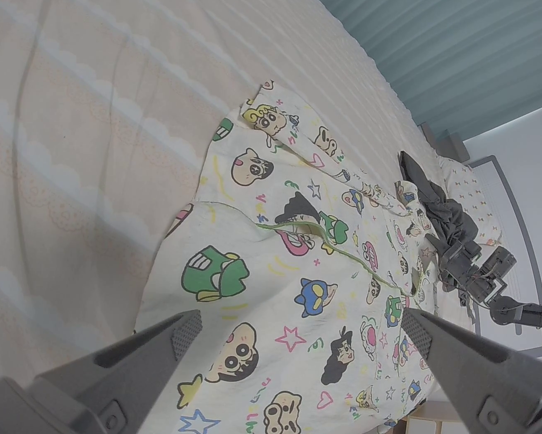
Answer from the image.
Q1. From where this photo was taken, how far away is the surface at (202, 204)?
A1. 16.7 cm.

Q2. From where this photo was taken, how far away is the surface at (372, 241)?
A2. 31.4 cm.

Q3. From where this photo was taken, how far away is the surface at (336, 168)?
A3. 29.2 cm.

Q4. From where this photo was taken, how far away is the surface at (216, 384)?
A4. 13.1 cm.

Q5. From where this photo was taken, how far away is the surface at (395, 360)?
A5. 26.3 cm.

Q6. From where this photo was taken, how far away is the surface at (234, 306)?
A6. 15.8 cm.

